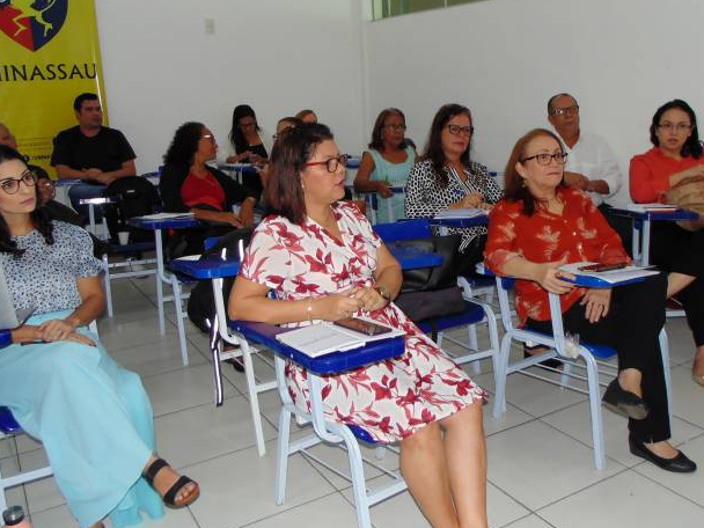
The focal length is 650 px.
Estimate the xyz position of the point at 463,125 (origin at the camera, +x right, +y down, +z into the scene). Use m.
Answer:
(0.57, -0.71, 3.31)

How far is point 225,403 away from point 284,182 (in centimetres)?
135

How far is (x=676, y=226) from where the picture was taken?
323 centimetres

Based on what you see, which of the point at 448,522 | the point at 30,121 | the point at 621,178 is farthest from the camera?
the point at 30,121

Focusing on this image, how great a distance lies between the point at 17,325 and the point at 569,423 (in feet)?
6.52

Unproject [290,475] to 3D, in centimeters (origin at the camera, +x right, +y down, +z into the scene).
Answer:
(-22, 75, 235)

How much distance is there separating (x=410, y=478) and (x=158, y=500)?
90 centimetres

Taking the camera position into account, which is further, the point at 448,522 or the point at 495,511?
the point at 495,511

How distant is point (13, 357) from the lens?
1.98 meters

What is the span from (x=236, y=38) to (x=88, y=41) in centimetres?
131

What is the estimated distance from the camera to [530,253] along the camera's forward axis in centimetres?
249

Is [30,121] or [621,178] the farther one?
[30,121]

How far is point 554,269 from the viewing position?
2.16m

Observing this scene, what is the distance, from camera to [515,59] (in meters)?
4.75

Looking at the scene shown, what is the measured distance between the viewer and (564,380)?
2855 mm

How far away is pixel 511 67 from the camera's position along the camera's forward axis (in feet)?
15.8

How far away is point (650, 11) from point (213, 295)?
3.00 metres

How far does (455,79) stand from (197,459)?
13.0ft

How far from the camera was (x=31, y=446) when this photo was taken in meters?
2.69

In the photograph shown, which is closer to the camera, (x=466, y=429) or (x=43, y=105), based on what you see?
(x=466, y=429)

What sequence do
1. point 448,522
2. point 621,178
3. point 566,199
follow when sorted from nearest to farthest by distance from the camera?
point 448,522
point 566,199
point 621,178

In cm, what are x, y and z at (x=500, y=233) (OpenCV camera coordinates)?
(57, -12, 247)

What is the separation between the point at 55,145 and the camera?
17.5 feet
